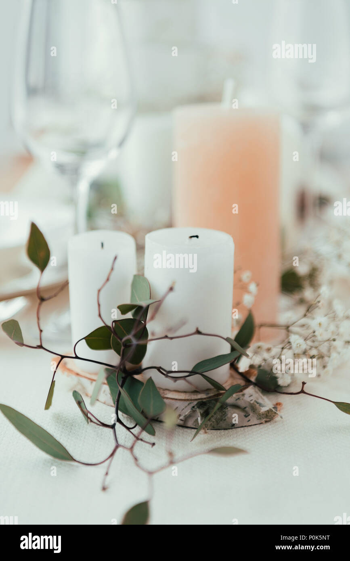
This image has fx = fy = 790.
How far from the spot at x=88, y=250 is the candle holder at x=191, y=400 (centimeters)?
11.7 centimeters

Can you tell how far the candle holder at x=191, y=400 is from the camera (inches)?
19.0 inches

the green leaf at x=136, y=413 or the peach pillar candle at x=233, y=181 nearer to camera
the green leaf

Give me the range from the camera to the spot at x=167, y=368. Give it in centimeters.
49.5 centimeters

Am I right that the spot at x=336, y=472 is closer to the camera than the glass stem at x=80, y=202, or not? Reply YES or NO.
YES

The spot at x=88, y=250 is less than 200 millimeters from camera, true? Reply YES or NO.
NO

